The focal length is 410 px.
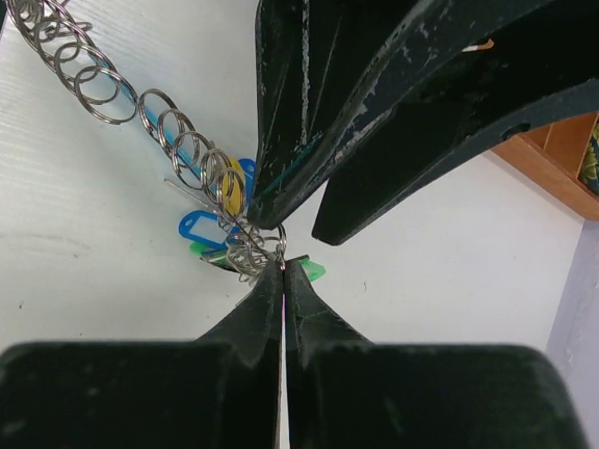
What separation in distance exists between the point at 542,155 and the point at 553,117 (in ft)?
1.11

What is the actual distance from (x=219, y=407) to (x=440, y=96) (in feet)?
0.43

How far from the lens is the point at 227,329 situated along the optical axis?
0.08m

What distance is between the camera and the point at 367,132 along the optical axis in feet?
0.37

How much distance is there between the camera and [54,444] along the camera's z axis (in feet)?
0.10

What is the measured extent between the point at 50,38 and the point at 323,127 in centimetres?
17.4

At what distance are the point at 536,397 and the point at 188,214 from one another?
0.26 m

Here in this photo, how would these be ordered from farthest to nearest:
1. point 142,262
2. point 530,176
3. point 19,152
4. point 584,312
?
point 584,312 → point 530,176 → point 142,262 → point 19,152

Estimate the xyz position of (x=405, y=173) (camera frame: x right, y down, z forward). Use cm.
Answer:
(3.7, -1.8, 14.2)

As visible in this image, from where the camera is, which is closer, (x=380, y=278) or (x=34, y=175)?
(x=34, y=175)

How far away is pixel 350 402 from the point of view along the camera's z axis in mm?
31

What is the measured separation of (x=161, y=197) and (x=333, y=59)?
6.99 inches

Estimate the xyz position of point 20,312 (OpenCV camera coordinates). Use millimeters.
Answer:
(-162, 51, 230)

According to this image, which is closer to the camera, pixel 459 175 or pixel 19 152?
pixel 19 152

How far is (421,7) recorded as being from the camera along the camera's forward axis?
85mm

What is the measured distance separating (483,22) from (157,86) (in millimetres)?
213

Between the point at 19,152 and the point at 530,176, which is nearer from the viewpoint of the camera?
the point at 19,152

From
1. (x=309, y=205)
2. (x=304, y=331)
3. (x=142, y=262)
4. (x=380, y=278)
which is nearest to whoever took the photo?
(x=304, y=331)

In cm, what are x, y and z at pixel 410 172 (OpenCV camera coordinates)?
(3.8, -1.8, 14.1)

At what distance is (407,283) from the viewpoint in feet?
1.34

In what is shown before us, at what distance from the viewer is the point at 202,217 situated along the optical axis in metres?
0.28

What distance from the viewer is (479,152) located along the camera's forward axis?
5.34 inches

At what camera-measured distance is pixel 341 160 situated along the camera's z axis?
4.72 inches
